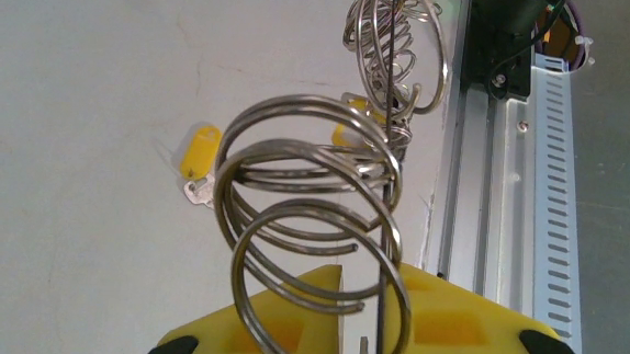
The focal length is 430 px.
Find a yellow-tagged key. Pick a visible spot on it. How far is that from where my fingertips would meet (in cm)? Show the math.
Where the fingertips would meet: at (359, 288), depth ≈ 9.4 cm
Yellow-tagged key: at (201, 152), depth ≈ 34.0 cm
Forward = object depth - fingertip depth = 34.0 - 9.4 = 24.6 cm
Right of the fingertips ≈ -12.0 cm
Down from the fingertips ≈ -1.5 cm
Distance = sqrt(forward^2 + right^2 + down^2) = sqrt(24.6^2 + (-12.0)^2 + (-1.5)^2) = 27.4 cm
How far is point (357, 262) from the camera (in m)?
0.32
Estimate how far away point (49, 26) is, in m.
0.38
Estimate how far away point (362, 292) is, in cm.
7.8
